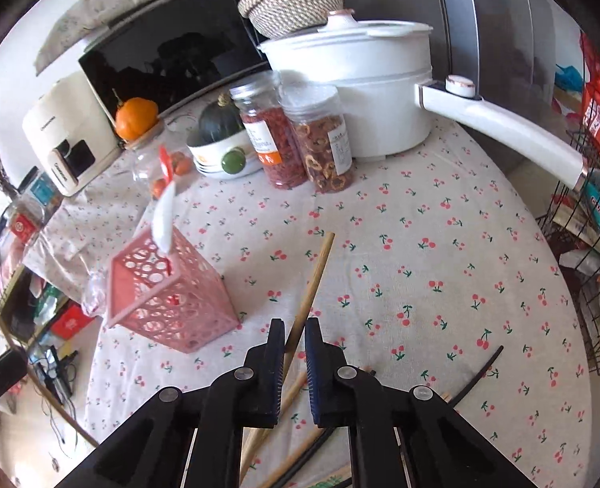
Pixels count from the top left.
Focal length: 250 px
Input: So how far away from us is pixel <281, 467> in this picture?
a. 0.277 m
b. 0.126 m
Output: b. 0.126 m
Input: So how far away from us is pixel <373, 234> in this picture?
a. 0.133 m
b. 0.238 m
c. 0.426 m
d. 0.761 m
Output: b. 0.238 m
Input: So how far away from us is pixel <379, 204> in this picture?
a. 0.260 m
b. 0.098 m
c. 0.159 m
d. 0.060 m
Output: a. 0.260 m
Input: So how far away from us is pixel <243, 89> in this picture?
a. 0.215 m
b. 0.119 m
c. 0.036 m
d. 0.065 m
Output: a. 0.215 m
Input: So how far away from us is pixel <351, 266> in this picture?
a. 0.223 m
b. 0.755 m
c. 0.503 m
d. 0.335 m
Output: a. 0.223 m
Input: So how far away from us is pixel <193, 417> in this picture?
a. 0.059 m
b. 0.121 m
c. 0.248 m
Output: a. 0.059 m
